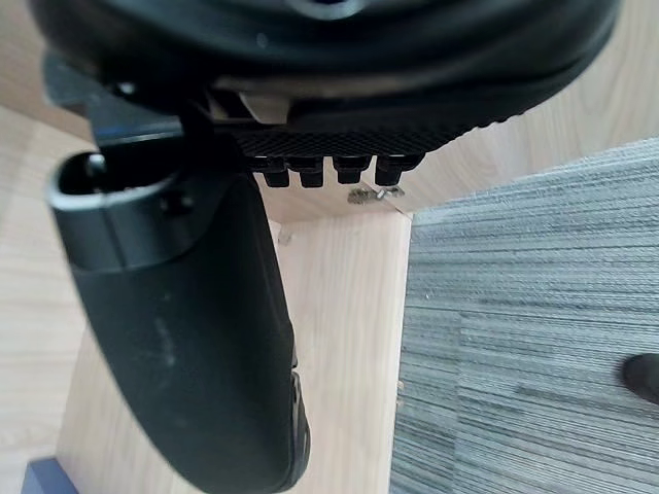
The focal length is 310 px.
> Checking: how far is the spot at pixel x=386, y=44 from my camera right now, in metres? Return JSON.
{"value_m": 0.048}
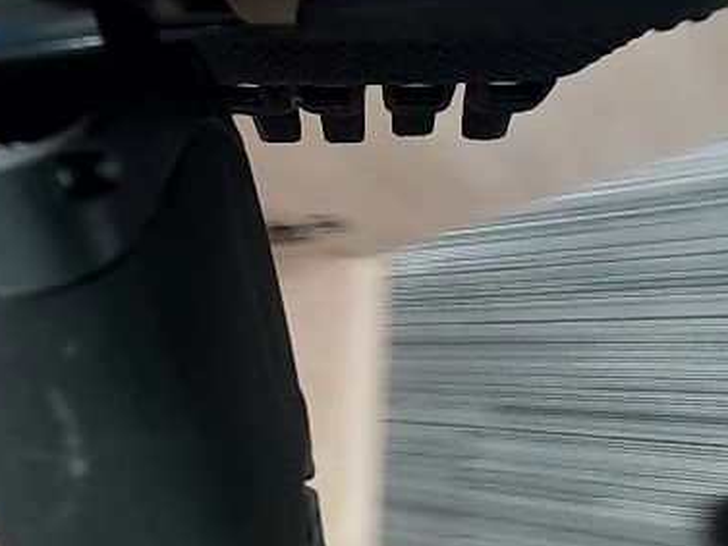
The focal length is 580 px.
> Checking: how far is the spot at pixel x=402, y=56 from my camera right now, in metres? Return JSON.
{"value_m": 0.073}
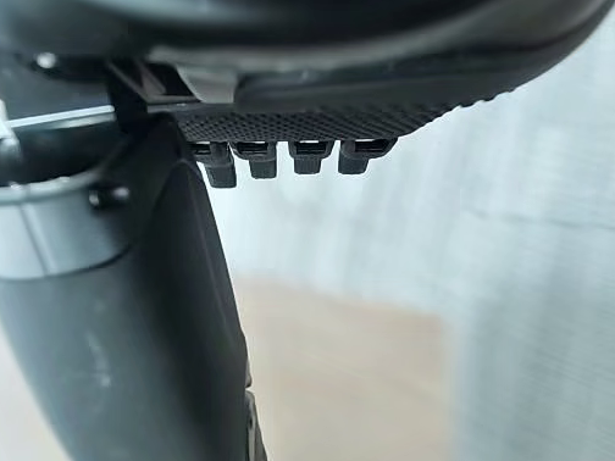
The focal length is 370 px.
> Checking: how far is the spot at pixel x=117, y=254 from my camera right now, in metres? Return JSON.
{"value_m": 0.048}
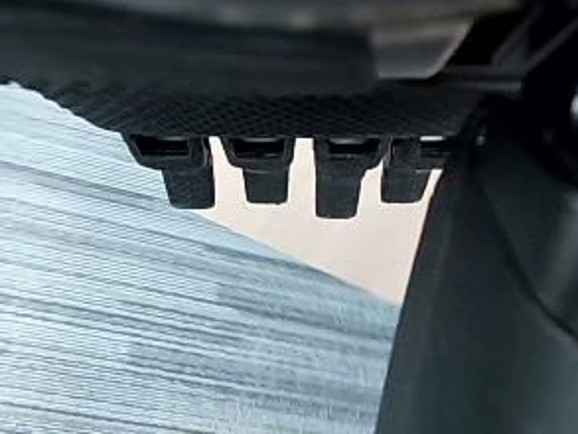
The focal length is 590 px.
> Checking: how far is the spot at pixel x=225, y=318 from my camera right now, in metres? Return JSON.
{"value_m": 0.614}
